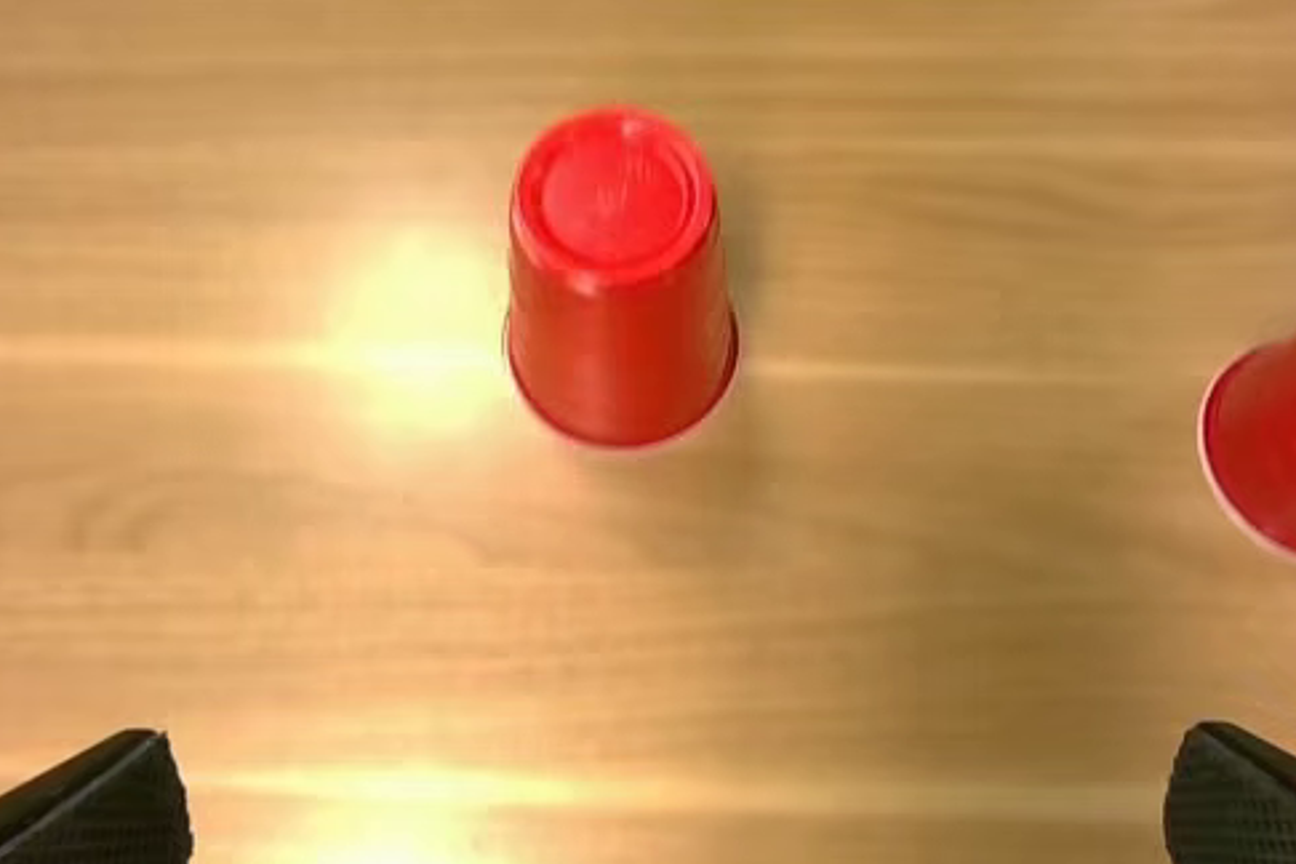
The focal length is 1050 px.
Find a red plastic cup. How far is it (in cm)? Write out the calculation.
Location: (620, 332)
Edge pixels: (510, 276), (724, 276)
Span in pixels = 724 - 510 = 214 px
Physical span ≈ 6.9 cm
Depth = focal length · physical span / span in pixels = 1050 · 6.9 / 214 = 33.9 cm
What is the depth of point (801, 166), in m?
0.452
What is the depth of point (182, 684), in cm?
37.8
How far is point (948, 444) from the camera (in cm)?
41.4
